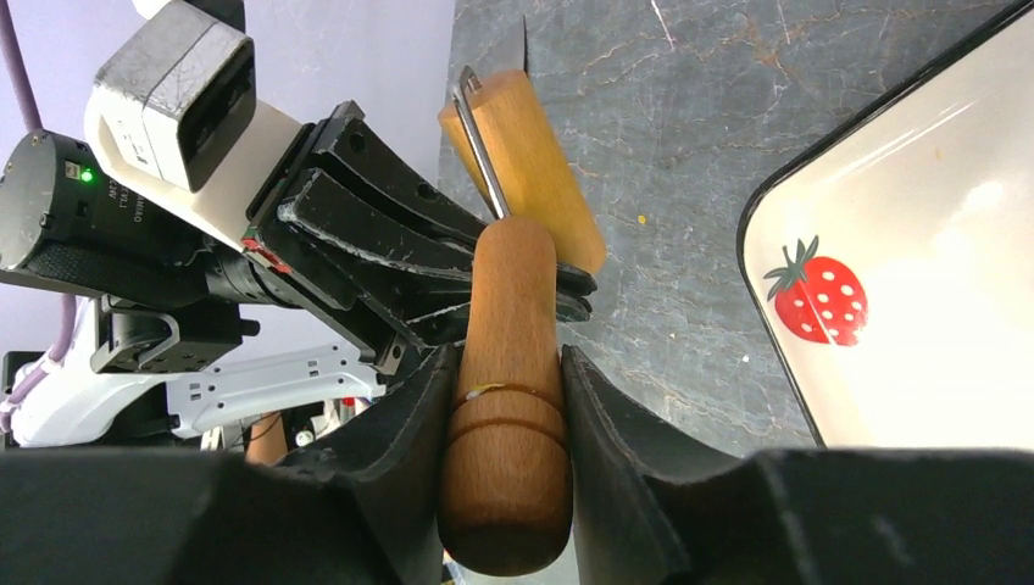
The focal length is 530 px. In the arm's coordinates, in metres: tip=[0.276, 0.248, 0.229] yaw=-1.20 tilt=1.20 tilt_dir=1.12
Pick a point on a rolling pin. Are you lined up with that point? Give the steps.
Rolling pin: pixel (529, 161)
Spot straight below the gripper: (896, 299)
Error right in the image ≈ -0.058 m
Error up in the image ≈ 0.062 m
Image right, in the arm's axes = (cos(yaw), sin(yaw)) = (cos(-1.20), sin(-1.20)) = (0.362, -0.932)
Image up, in the arm's axes = (-sin(yaw), cos(yaw)) = (0.932, 0.362)
Move = error right × image right + error up × image up = -0.058 × (0.362, -0.932) + 0.062 × (0.932, 0.362) = (0.037, 0.077) m
Target = tip + move = (0.276, 0.248) + (0.037, 0.077) = (0.313, 0.325) m
Distance to move = √(0.037² + 0.077²) = 0.085 m
Lined up (within 0.02 m)? 0.085 ≥ 0.02, so no
